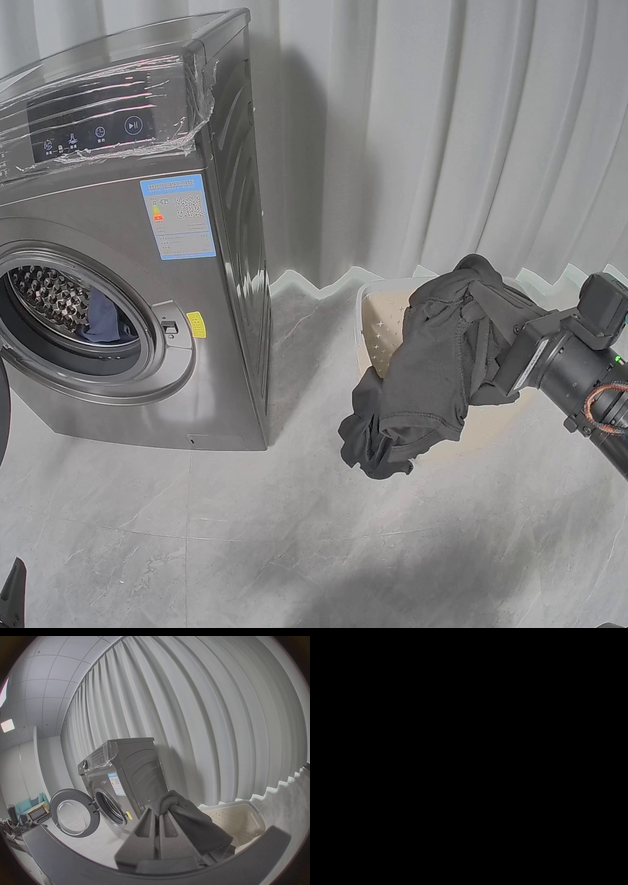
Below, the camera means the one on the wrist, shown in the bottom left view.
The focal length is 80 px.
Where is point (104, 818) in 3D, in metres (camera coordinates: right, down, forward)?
(-0.484, 0.555, 0.623)

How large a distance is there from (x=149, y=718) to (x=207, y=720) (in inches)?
20.31

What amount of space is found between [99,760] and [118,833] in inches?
27.36

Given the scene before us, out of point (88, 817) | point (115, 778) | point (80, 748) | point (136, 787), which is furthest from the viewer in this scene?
point (80, 748)

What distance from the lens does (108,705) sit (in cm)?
96.1

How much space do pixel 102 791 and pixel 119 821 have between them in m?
0.306

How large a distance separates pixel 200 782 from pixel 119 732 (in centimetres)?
105.6

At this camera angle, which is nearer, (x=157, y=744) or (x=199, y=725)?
(x=199, y=725)

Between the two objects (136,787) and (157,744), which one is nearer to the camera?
(136,787)

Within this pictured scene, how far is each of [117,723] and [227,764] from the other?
122.1cm

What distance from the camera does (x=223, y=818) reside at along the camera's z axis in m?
0.362

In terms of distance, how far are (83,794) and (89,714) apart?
51.90 inches

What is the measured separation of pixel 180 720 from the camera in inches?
27.11

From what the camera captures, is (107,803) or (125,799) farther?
(107,803)

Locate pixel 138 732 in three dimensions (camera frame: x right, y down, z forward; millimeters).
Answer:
(-183, -294, 856)

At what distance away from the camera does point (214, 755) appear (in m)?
0.613

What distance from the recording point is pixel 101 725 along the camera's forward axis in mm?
1071

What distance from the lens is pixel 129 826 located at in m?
0.434

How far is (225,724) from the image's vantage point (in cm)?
50.5

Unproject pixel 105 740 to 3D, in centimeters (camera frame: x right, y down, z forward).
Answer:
(-72.7, -29.5, 110.5)

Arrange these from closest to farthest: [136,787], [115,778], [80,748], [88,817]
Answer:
[115,778], [136,787], [88,817], [80,748]

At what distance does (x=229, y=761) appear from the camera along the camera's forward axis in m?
0.564

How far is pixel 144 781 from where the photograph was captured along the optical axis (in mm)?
448
